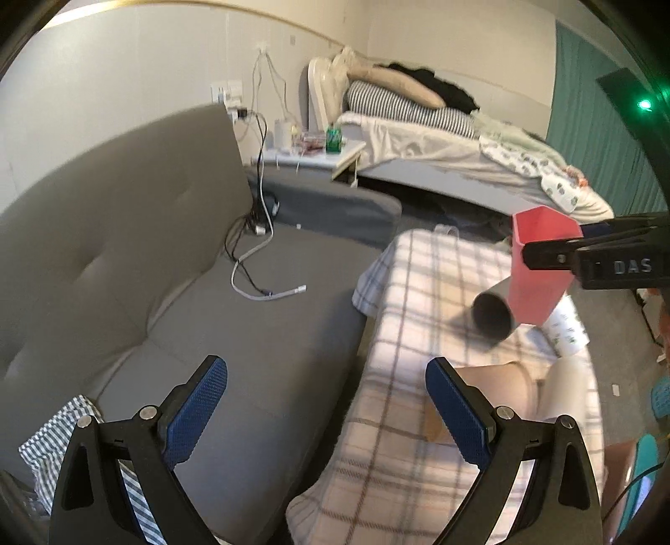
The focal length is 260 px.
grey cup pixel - [492, 316]
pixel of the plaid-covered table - [419, 294]
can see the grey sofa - Yes
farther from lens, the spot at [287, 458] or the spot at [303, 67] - The spot at [303, 67]
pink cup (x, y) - [540, 276]
